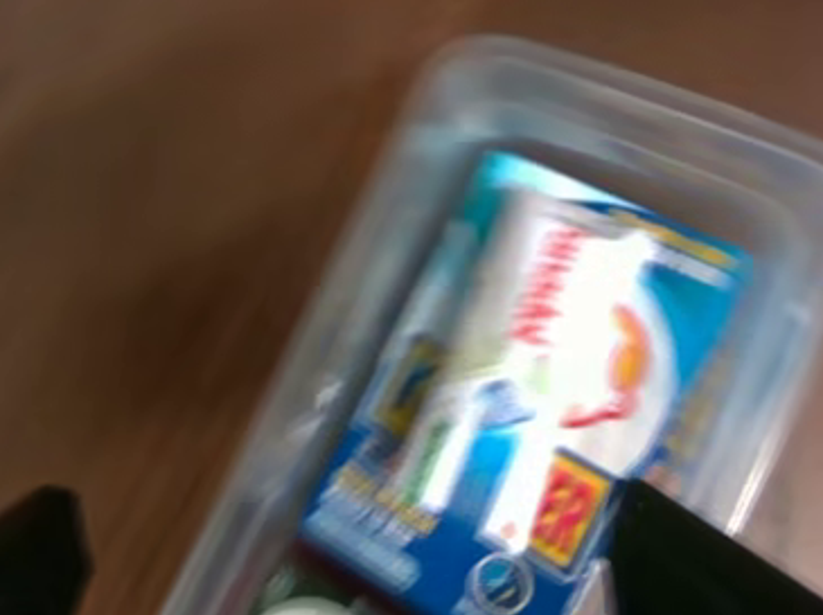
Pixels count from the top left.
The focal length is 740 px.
If we only count the gripper's forward direction, how far is the container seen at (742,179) from the fingertips?
1. 9.2cm
2. 15.4cm
2
For the next grasp on the container, shift left or shift right?
1. left
2. right
2
